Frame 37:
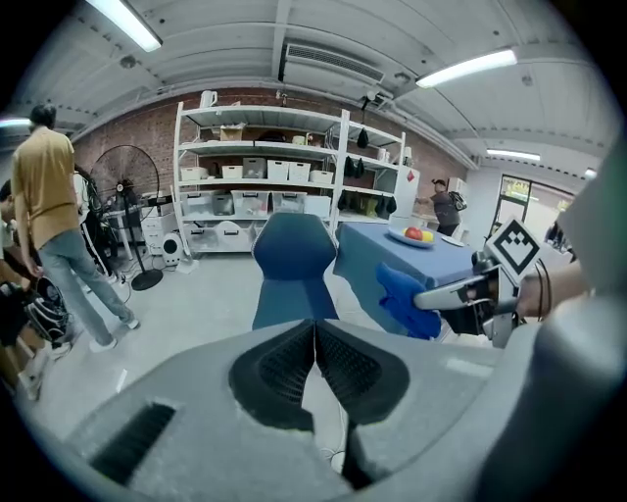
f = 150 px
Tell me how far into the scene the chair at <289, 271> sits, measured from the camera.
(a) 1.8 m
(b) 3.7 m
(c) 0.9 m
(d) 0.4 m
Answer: c
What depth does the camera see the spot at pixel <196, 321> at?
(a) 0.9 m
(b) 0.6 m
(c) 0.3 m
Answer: a
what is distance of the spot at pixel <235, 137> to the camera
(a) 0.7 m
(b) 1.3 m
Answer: b
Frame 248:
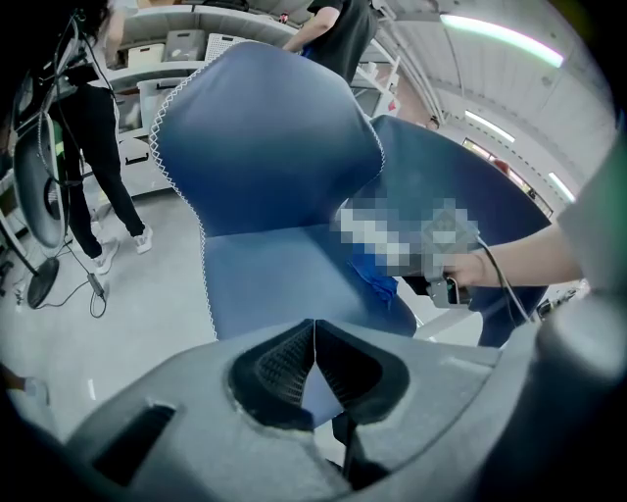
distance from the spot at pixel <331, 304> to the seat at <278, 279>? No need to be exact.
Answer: 0.1 m.
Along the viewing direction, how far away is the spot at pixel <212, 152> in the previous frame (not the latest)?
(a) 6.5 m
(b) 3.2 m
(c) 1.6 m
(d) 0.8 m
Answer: c
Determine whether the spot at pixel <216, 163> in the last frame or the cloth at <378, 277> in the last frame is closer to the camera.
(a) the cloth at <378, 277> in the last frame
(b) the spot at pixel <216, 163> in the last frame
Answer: b
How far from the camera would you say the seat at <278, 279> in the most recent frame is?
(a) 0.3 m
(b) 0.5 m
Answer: a
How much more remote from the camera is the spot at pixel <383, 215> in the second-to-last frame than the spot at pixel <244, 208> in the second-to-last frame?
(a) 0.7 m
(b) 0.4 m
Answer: a
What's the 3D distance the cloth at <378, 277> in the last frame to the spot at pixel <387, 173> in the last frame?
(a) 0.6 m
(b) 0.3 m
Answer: b
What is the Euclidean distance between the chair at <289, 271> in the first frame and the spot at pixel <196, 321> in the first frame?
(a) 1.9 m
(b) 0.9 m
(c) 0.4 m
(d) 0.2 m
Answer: b
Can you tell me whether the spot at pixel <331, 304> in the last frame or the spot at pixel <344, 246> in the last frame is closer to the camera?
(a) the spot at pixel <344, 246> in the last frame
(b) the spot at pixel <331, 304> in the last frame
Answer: b
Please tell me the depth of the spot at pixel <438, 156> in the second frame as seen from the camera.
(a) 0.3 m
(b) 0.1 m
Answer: a
